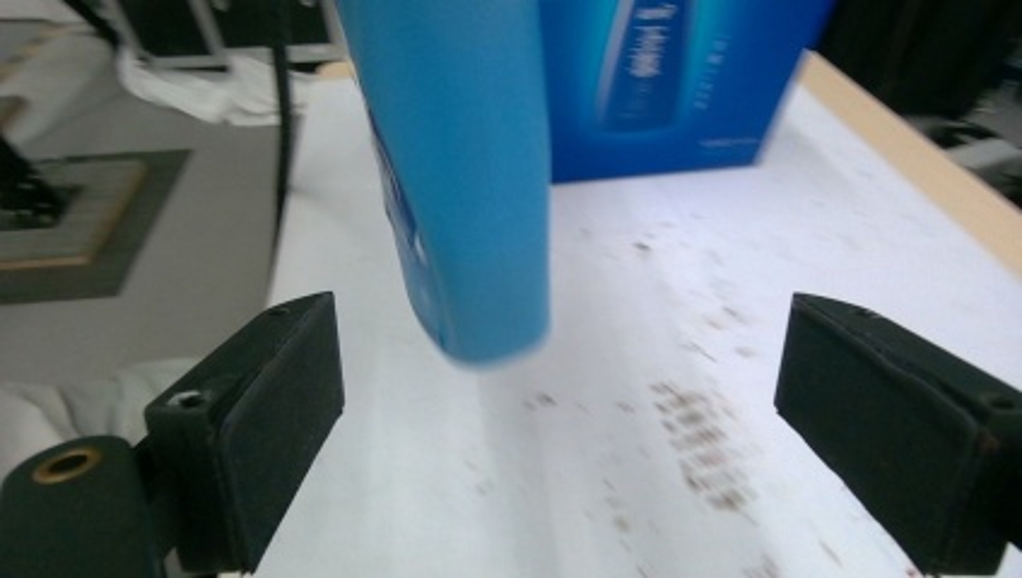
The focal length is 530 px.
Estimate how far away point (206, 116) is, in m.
1.737
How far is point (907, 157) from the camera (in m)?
0.485
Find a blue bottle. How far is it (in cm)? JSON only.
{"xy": [444, 54], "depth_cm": 10.0}
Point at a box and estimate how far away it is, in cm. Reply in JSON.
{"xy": [668, 68], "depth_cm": 36.3}
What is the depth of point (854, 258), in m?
0.368
